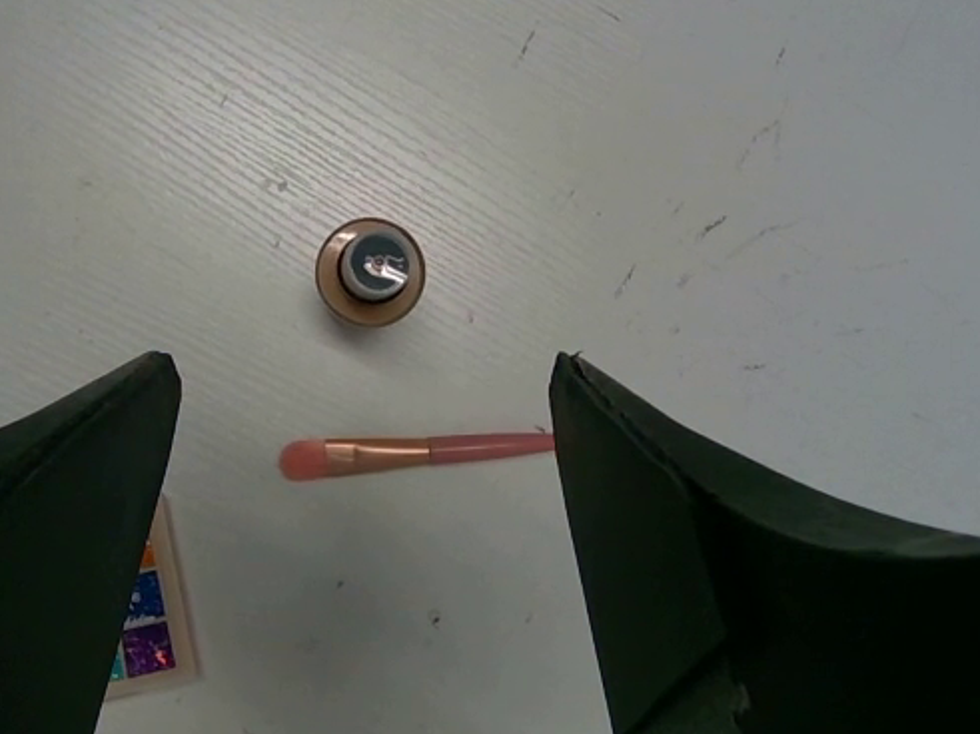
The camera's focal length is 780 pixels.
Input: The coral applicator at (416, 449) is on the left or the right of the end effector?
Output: Right
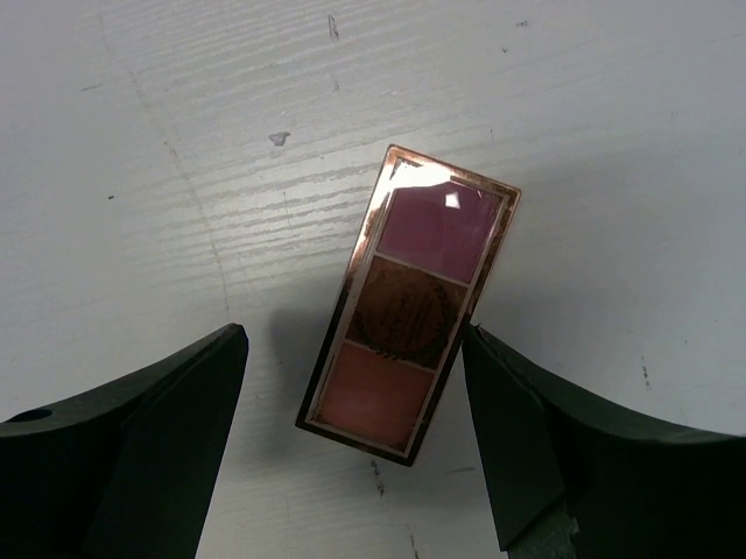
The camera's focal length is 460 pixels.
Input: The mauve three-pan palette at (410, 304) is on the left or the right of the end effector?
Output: Right
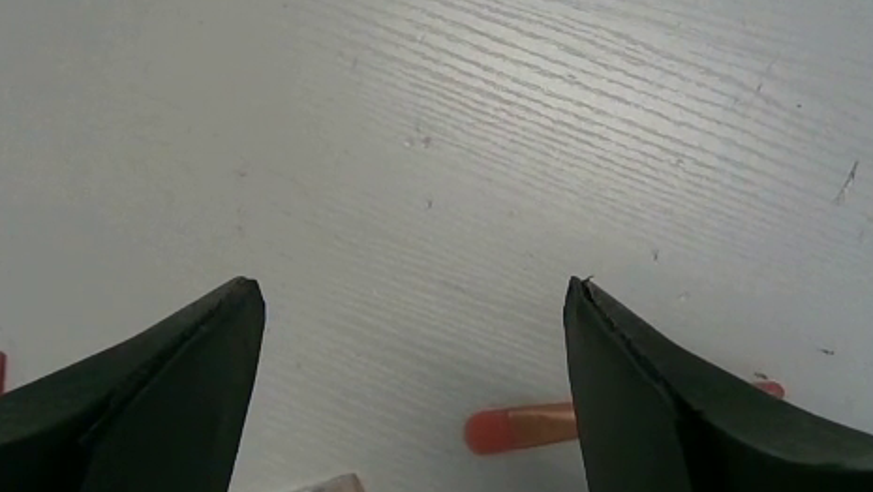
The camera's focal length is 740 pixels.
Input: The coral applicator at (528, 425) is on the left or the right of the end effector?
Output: Right
